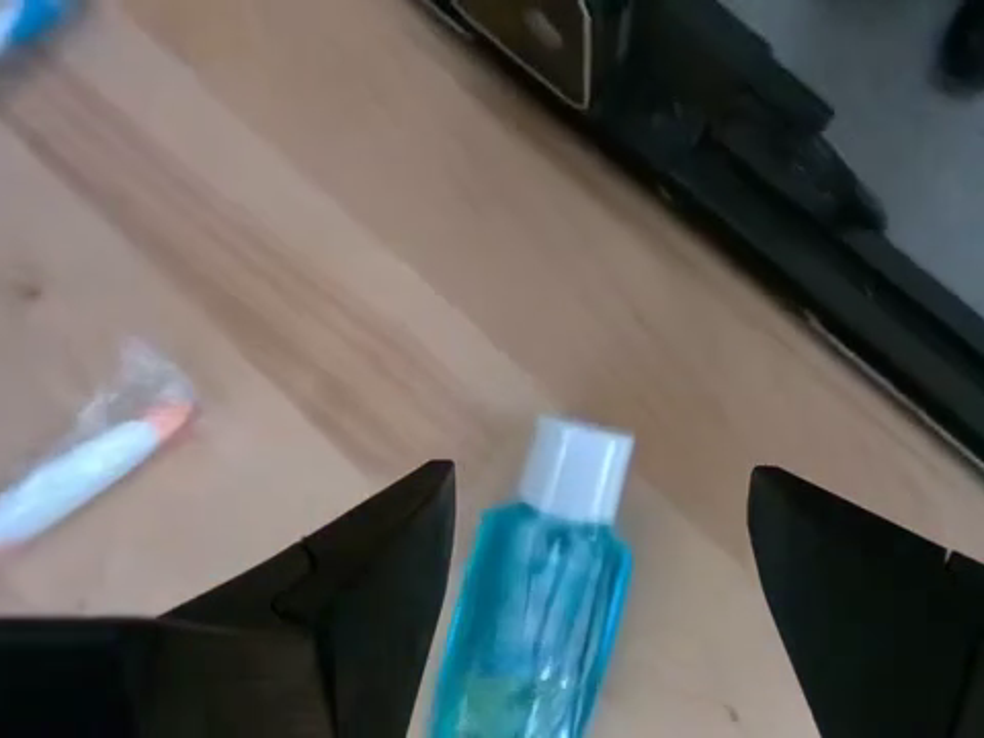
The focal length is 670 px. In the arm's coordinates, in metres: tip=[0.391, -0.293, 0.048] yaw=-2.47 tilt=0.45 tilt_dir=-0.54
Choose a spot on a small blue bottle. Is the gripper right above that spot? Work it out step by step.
Small blue bottle: pixel (538, 585)
Spot straight below the gripper: (612, 477)
Gap right in the image: about -0.016 m
Gap up in the image: about -0.022 m
Image right, in the arm's axes = (cos(yaw), sin(yaw)) = (cos(-2.47), sin(-2.47)) = (-0.783, -0.622)
Image up, in the arm's axes = (-sin(yaw), cos(yaw)) = (0.622, -0.783)
Move = gap right * image right + gap up * image up = -0.016 * (-0.783, -0.622) + (-0.022) * (0.622, -0.783) = (-0.001, 0.027) m
Target = tip + move = (0.391, -0.293) + (-0.001, 0.027) = (0.390, -0.266) m
Distance to move = sqrt((-0.001)^2 + 0.027^2) = 0.027 m
Lined up (within 0.02 m)? 0.027 >= 0.02, so no
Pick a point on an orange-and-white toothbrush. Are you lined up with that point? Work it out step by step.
Orange-and-white toothbrush: pixel (44, 493)
Spot straight below the gripper: (612, 477)
Gap right in the image: about -0.148 m
Gap up in the image: about -0.006 m
Image right, in the arm's axes = (cos(yaw), sin(yaw)) = (cos(-2.47), sin(-2.47)) = (-0.783, -0.622)
Image up, in the arm's axes = (-sin(yaw), cos(yaw)) = (0.622, -0.783)
Move = gap right * image right + gap up * image up = -0.148 * (-0.783, -0.622) + (-0.006) * (0.622, -0.783) = (0.112, 0.097) m
Target = tip + move = (0.391, -0.293) + (0.112, 0.097) = (0.503, -0.196) m
Distance to move = sqrt(0.112^2 + 0.097^2) = 0.148 m
Lined up (within 0.02 m)? 0.148 >= 0.02, so no
